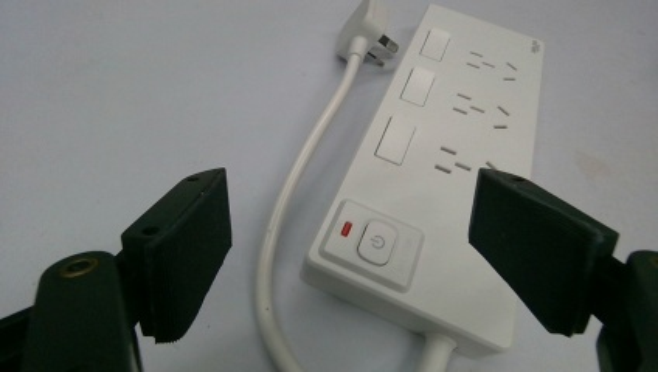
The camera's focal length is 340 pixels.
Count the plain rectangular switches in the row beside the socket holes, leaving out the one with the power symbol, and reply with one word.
Three
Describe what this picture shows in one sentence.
A white power strip with its cable and plug lies on a pale surface, with two dark gripper fingers reaching in from the left and right.
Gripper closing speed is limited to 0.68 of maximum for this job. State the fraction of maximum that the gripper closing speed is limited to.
The gripper closing speed is limited to 0.68 of maximum.
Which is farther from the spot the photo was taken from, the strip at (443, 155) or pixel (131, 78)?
Pixel (131, 78)
